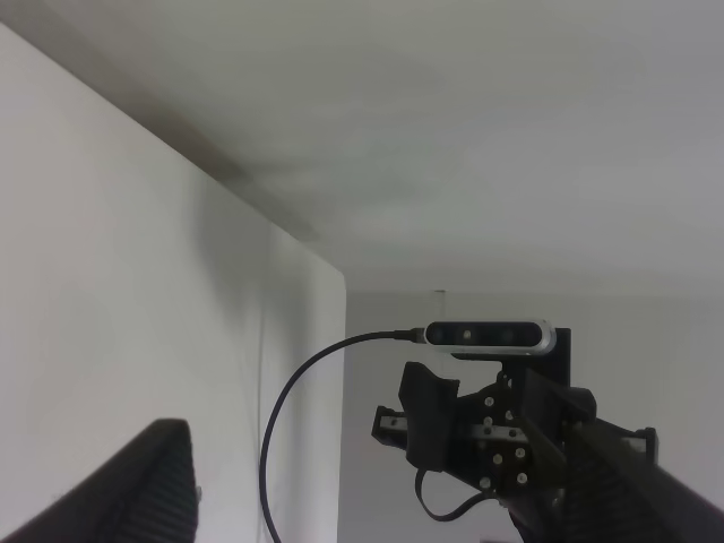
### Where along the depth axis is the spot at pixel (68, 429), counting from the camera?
32 cm.

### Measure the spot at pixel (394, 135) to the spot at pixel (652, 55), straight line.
18 cm.

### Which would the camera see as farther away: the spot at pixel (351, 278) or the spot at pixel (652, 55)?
The spot at pixel (351, 278).

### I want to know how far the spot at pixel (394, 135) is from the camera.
47 cm.

